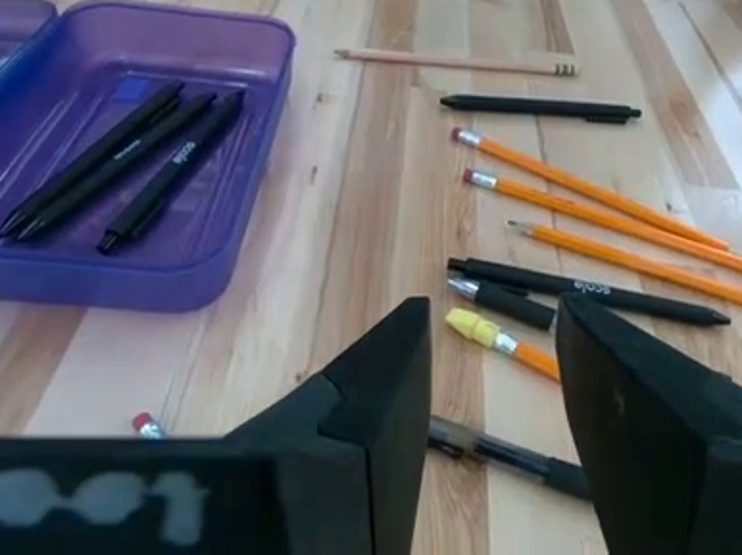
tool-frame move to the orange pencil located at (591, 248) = right by 6.8 cm / down by 7.6 cm / forward by 21.4 cm
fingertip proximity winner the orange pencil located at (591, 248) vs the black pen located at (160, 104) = the orange pencil
